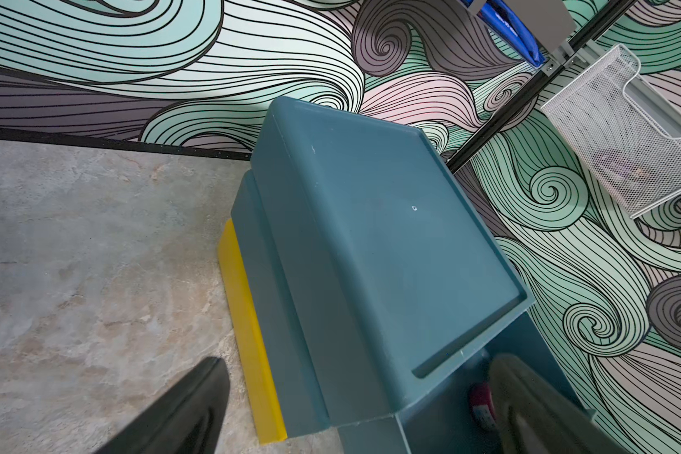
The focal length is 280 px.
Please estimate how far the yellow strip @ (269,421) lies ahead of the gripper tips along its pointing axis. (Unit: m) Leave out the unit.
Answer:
0.081
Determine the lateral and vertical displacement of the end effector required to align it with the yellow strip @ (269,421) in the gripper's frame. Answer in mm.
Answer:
82 to the left; 186 down
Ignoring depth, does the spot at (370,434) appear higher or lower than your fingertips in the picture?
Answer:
lower
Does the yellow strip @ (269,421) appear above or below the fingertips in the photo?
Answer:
below
